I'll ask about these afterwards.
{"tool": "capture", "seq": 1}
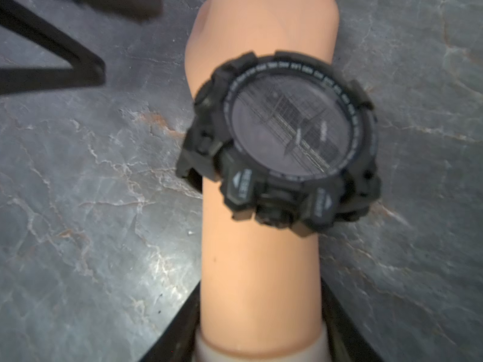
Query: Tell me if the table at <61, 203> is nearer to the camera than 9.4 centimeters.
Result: no
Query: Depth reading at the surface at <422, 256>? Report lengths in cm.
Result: approximately 9.0 centimeters
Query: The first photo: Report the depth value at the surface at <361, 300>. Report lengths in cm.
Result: approximately 9.2 centimeters
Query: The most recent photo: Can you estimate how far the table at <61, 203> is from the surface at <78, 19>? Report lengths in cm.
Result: approximately 16.2 centimeters
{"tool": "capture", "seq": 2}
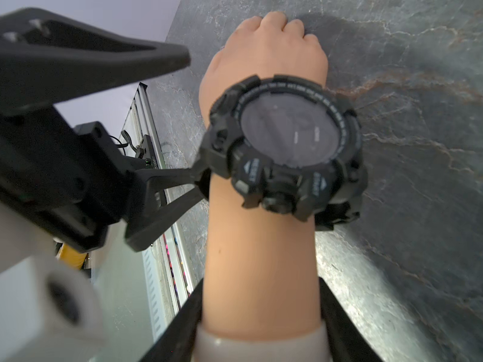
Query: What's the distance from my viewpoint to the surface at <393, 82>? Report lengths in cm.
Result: approximately 12.6 centimeters
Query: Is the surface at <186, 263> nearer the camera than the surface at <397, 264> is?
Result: no
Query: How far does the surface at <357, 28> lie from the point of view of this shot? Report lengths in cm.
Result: approximately 14.8 centimeters
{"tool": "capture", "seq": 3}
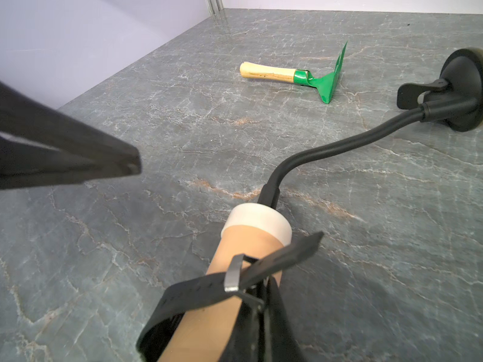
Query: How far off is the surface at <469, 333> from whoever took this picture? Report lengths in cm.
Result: approximately 10.8 centimeters
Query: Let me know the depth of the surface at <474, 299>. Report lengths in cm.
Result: approximately 11.4 centimeters
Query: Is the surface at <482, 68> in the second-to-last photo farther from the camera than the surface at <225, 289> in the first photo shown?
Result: yes
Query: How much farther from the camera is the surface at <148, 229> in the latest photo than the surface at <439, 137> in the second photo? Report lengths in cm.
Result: 11.0 centimeters
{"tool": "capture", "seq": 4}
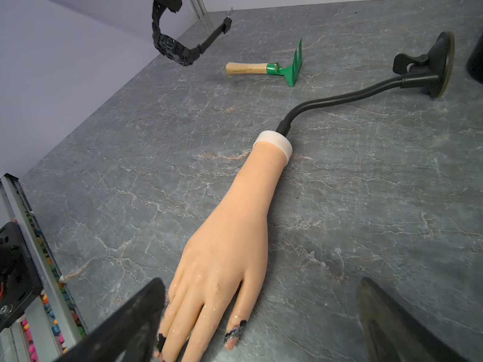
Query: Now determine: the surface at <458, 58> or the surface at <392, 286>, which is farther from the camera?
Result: the surface at <458, 58>
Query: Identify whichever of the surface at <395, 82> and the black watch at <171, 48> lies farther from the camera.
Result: the black watch at <171, 48>
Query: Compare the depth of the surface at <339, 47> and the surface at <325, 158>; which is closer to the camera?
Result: the surface at <325, 158>
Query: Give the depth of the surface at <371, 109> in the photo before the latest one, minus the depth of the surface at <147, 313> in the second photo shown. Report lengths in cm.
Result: -13.4 centimeters
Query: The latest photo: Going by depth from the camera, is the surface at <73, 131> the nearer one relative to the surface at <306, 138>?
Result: no
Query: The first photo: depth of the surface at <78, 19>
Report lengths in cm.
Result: approximately 19.5 centimeters
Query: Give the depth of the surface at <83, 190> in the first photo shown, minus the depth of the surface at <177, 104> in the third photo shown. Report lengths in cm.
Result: -20.0 centimeters
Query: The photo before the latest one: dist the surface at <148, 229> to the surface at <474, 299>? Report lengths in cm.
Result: approximately 25.9 centimeters
